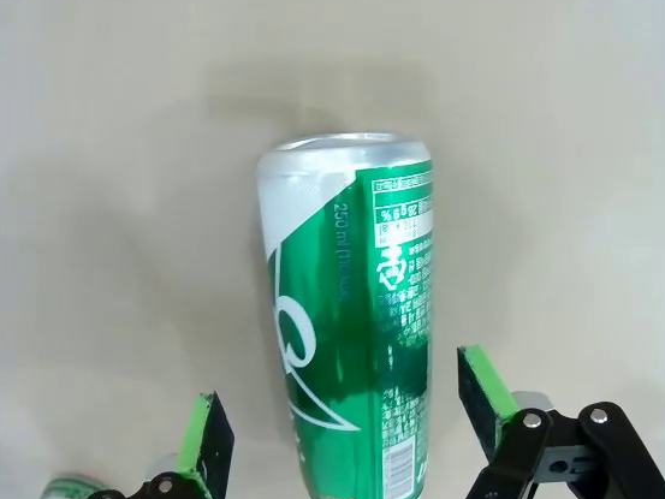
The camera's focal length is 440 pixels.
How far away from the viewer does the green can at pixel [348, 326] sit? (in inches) 4.8 in
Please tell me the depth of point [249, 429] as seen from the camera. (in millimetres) 185 mm
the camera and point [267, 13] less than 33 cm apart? yes
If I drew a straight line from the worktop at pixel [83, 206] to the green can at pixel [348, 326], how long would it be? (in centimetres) 10.9 cm
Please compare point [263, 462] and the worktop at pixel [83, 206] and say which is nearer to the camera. the worktop at pixel [83, 206]
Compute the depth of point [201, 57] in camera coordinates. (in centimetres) 13.8 cm
